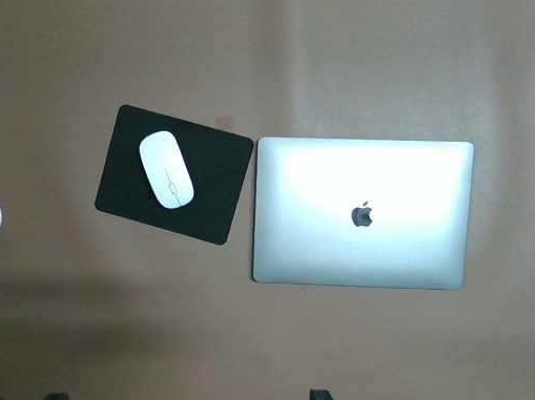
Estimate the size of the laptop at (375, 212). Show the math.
Real span ≈ 30.0 cm
Edges: (255, 209), (467, 215)
Span in the image = √((467 - 255)² + (215 - 209)²) = 212 px
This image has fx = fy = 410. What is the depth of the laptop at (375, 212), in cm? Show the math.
Distance from the camera = focal length × real span / span in the image = 410 × 30.0 / 212 = 58.0 cm
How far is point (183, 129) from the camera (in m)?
0.599
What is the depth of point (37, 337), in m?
0.645
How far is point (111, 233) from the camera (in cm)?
62.2
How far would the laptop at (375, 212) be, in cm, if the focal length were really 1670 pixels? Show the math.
Distance from the camera = focal length × real span / span in the image = 1670 × 30.0 / 212 = 236.3 cm
